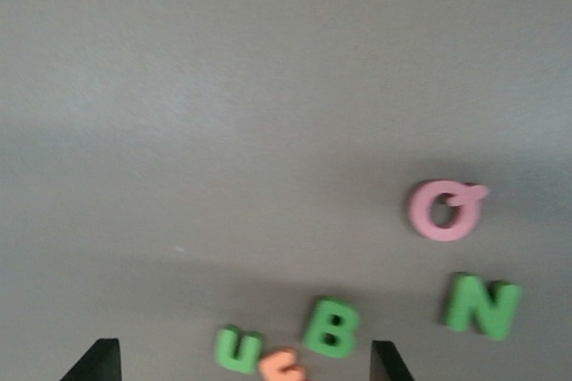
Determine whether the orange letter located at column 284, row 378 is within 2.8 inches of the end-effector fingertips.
No
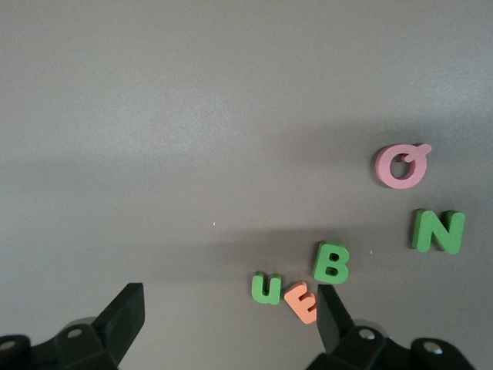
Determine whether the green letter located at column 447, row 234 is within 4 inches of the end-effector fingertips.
No
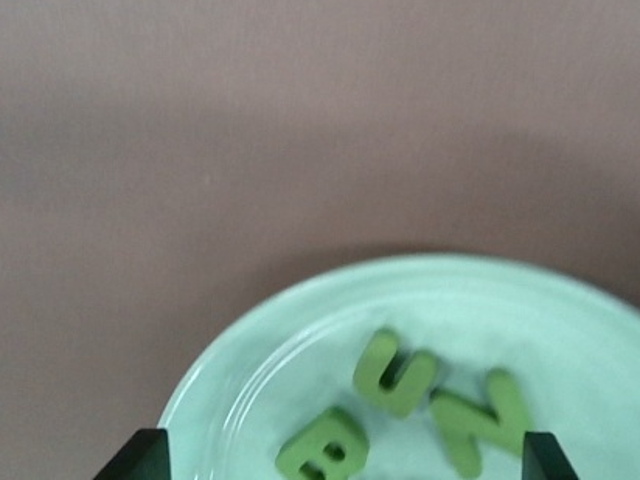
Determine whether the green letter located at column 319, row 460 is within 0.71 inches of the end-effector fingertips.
No
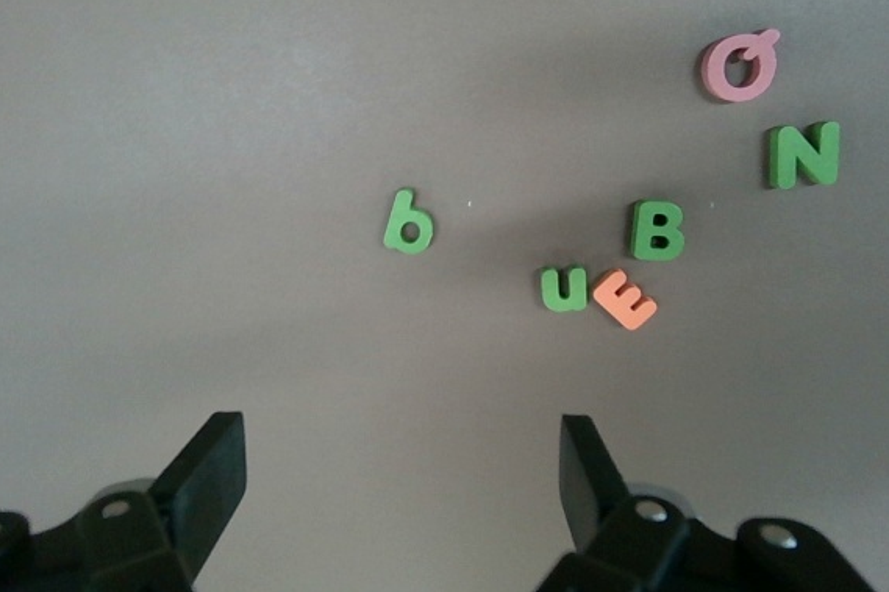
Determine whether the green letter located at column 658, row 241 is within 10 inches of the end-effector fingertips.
Yes
